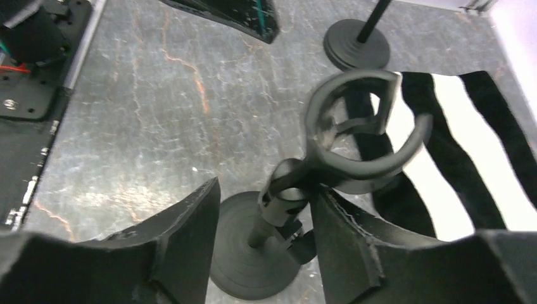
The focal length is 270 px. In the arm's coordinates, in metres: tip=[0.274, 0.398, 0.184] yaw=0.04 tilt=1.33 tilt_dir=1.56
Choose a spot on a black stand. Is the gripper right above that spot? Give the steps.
Black stand: pixel (356, 47)
Spot straight below the gripper: (264, 183)
Gap right in the picture ≈ 0.173 m
Gap up in the picture ≈ 0.279 m
Picture right, in the arm's axes = (cos(yaw), sin(yaw)) = (cos(0.04), sin(0.04)) = (0.999, 0.040)
Picture up, in the arm's axes = (-sin(yaw), cos(yaw)) = (-0.040, 0.999)
Move = gap right × picture right + gap up × picture up = 0.173 × (0.999, 0.040) + 0.279 × (-0.040, 0.999) = (0.162, 0.286) m
Target = tip + move = (0.274, 0.398) + (0.162, 0.286) = (0.436, 0.684) m
Length of the move = √(0.162² + 0.286²) = 0.329 m
Lined up (within 0.02 m)? 0.329 ≥ 0.02, so no
